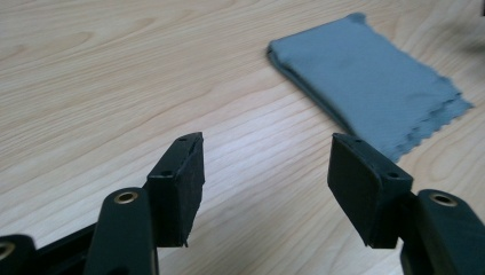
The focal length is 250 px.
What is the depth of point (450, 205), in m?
0.060
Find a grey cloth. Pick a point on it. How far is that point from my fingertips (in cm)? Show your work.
Where the fingertips would meet: at (263, 154), depth ≈ 11.4 cm
Grey cloth: at (386, 96), depth ≈ 19.0 cm
Forward = object depth - fingertip depth = 19.0 - 11.4 = 7.6 cm
Right of the fingertips ≈ 10.1 cm
Down from the fingertips ≈ -3.9 cm
Total distance = √(forward² + right² + down²) = √(7.6² + 10.1² + (-3.9)²) = 13.2 cm
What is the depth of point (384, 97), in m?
0.189
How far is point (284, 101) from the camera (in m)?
0.174
